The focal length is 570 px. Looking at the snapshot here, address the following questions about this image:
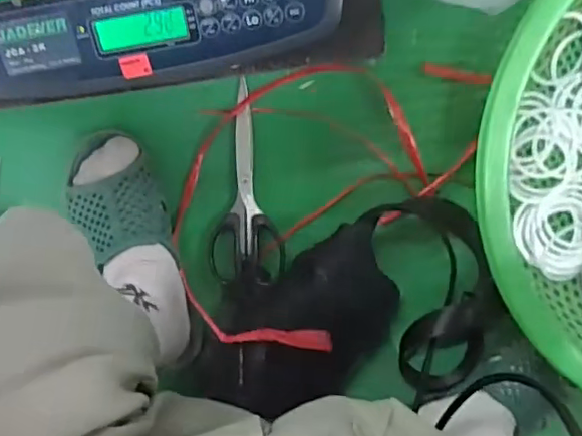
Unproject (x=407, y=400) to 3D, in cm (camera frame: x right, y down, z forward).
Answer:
(11.6, 18.3, 59.6)

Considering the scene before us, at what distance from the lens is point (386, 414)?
0.332 m

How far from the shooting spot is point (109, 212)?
1.710 feet

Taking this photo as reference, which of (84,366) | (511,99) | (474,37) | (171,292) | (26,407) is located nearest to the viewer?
(26,407)

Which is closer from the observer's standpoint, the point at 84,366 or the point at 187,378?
the point at 84,366

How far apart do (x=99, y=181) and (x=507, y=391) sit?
1.430ft

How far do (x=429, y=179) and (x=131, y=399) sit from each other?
0.399 m

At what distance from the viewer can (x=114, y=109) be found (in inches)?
24.50

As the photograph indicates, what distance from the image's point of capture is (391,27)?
0.551 metres

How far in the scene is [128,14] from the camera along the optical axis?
45.5 centimetres

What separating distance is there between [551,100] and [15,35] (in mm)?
494

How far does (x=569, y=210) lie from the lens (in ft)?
1.944

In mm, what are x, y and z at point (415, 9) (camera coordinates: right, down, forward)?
(118, -201, 550)

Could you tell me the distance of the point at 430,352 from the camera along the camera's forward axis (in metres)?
0.616

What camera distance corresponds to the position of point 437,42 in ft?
1.847

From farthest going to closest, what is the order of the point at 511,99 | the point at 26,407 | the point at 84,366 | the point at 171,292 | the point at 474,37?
the point at 474,37
the point at 171,292
the point at 511,99
the point at 84,366
the point at 26,407

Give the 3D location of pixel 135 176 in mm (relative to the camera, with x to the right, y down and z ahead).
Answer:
(-147, -39, 526)

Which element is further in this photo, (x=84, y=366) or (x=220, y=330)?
(x=220, y=330)

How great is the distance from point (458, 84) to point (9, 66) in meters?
0.410

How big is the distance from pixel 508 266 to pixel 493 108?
0.122 meters

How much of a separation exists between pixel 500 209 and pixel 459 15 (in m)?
0.219

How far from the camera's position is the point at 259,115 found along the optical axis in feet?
1.825

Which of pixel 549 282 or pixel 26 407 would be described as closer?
pixel 26 407
